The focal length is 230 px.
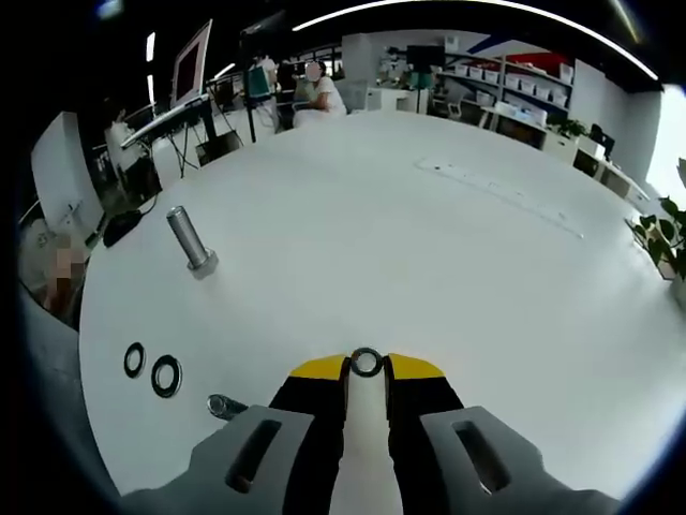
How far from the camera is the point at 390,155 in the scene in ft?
1.23

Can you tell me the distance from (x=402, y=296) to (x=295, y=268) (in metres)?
0.09

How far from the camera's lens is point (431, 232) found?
21.4cm

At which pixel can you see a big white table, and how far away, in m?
(450, 247), 0.198 m

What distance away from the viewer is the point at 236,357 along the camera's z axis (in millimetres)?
125

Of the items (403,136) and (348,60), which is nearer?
(403,136)

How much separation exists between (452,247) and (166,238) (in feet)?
1.14

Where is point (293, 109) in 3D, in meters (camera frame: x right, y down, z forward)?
(-0.788, -1.730, 2.228)

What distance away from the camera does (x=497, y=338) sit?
13.1cm

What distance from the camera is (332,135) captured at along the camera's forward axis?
491 millimetres

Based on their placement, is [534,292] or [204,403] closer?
[204,403]

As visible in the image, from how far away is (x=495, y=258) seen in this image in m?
0.19

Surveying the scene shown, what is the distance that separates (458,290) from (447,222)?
89 mm

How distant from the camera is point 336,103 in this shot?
5.996 ft

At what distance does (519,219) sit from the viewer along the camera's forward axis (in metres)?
0.23

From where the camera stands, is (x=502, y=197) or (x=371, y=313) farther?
(x=502, y=197)

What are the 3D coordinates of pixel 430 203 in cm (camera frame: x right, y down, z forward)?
(8.3, -6.1, 25.4)

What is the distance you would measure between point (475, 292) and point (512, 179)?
29.8cm
